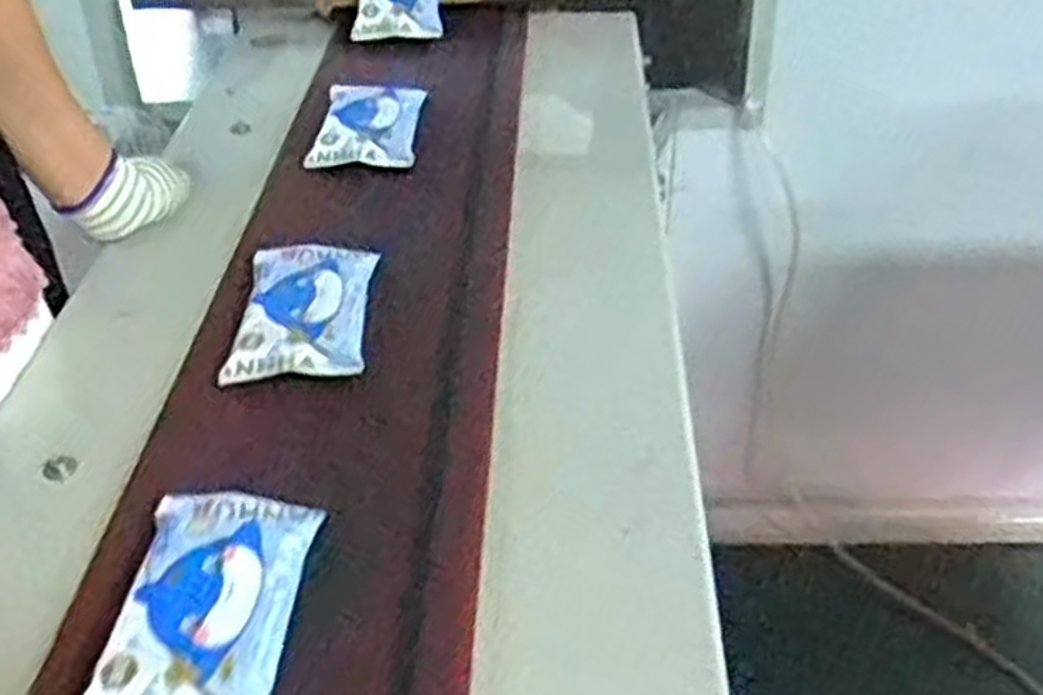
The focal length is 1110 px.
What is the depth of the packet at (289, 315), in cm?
73.3
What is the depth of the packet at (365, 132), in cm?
94.9
